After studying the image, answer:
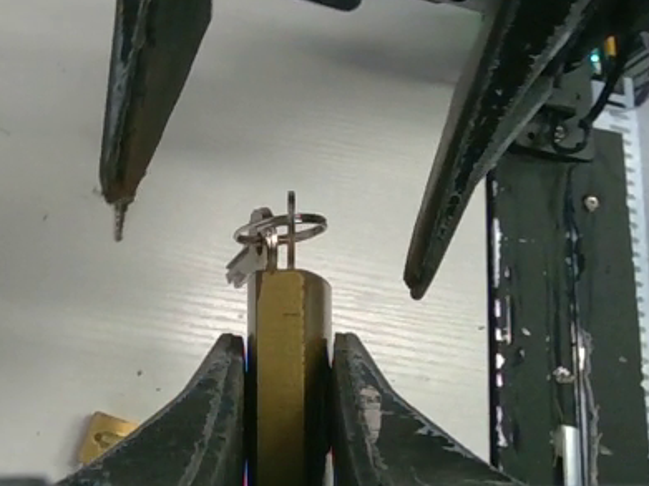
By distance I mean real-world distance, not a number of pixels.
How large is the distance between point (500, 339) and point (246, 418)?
385mm

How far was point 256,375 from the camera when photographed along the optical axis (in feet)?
0.393

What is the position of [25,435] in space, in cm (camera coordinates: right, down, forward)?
(-15.0, 9.7, 35.2)

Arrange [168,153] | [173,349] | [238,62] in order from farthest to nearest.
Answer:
[238,62] → [168,153] → [173,349]

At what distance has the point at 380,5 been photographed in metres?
0.502

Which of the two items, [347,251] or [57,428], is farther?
[347,251]

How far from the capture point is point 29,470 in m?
0.348

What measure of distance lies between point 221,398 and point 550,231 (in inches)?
16.88

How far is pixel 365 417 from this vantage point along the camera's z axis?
0.098 m

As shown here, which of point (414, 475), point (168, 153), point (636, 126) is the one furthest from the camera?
point (636, 126)

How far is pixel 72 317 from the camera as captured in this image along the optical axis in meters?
0.375

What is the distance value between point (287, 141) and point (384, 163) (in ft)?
0.214

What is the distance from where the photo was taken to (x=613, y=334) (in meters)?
0.491

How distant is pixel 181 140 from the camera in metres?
0.424

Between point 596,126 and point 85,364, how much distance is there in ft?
1.297

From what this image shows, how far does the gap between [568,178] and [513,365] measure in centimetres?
14.5

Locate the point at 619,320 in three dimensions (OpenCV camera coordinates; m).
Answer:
(0.201, 0.054, 0.495)

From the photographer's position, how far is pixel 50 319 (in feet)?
1.216

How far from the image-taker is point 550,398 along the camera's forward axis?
0.461m

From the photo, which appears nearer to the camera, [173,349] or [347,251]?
[173,349]

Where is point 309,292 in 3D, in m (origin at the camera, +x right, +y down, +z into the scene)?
(-0.003, 0.009, 0.128)

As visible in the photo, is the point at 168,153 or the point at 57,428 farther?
the point at 168,153

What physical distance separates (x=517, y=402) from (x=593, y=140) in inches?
8.12
